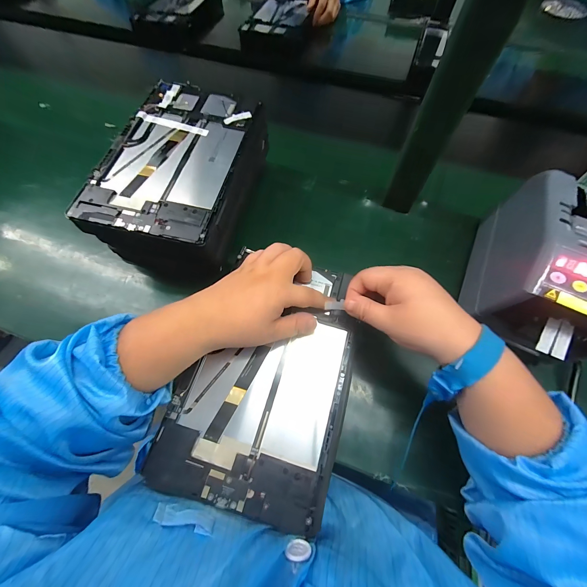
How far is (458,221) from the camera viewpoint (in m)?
0.399

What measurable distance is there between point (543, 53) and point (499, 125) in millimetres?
209

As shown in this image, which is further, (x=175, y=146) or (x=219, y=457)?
(x=175, y=146)

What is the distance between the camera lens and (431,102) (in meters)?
0.279

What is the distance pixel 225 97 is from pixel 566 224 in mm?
405

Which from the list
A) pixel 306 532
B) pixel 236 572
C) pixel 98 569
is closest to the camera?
pixel 98 569

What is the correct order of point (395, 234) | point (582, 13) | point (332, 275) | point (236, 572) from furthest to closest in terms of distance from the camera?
point (582, 13), point (395, 234), point (332, 275), point (236, 572)

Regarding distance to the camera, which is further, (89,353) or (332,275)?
(332,275)

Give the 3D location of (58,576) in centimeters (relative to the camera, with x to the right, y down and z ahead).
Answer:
(-11.5, 13.8, 13.0)

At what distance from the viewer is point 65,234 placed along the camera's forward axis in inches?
14.99

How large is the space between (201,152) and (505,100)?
120.6 centimetres

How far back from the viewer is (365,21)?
83.6 cm

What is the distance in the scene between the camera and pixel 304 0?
2.343 ft

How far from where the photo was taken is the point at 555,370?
314mm

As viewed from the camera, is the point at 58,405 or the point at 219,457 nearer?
the point at 58,405

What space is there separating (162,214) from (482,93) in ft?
4.263

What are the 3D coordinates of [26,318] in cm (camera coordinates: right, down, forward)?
(-33.3, 3.1, 33.3)

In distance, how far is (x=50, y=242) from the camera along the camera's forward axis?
0.379 meters

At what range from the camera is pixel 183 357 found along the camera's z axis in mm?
229

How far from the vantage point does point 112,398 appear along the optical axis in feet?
0.623

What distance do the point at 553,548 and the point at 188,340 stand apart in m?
0.283

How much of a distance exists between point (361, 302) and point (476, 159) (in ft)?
4.061

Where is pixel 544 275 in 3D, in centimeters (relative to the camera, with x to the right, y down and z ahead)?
(20.9, -1.5, 22.2)
